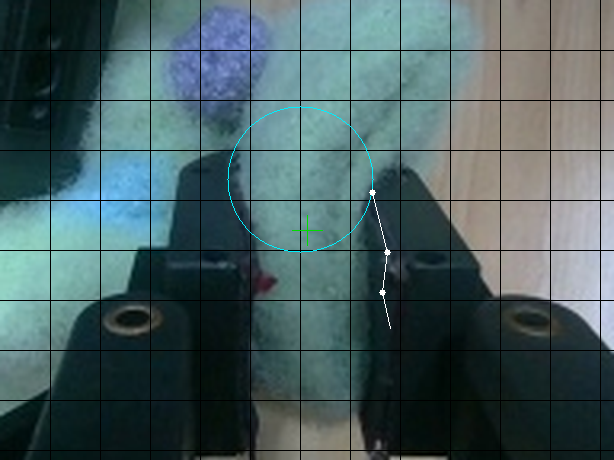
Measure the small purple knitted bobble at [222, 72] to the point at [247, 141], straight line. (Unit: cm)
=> About 1.1 centimetres, straight-line.
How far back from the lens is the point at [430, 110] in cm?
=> The camera is 9.6 centimetres from the point at [430, 110].
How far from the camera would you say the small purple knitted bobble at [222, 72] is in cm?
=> 9.5 centimetres, roughly.
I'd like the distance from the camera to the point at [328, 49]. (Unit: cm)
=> Its depth is about 9.1 centimetres.
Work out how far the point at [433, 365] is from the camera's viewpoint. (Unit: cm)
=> It's roughly 7.7 centimetres from the lens.
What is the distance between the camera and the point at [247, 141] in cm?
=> About 9.5 centimetres from the camera.
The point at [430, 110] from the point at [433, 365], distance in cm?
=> About 3.6 centimetres apart.
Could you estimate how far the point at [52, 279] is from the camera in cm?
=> It's roughly 8.5 centimetres from the lens.
